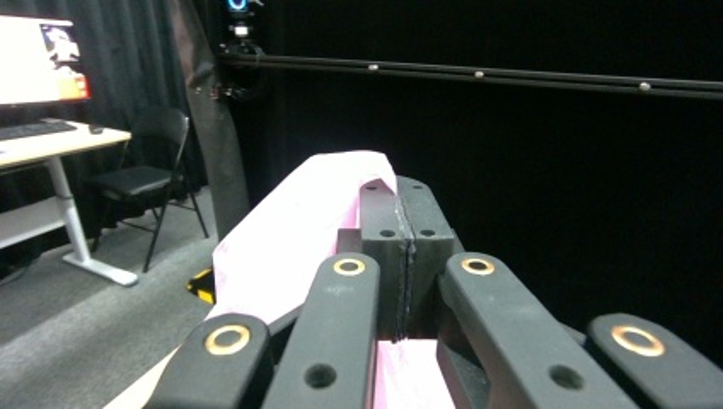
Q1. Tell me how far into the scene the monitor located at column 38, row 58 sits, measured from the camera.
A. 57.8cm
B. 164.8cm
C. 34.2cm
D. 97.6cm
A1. B

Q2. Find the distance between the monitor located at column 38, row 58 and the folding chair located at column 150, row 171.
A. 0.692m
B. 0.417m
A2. A

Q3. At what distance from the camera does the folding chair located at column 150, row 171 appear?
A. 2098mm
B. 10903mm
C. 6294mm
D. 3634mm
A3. A

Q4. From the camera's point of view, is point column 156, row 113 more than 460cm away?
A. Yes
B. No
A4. B

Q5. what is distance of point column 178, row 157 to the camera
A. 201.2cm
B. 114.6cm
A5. A

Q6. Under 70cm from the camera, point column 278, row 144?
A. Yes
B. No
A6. B

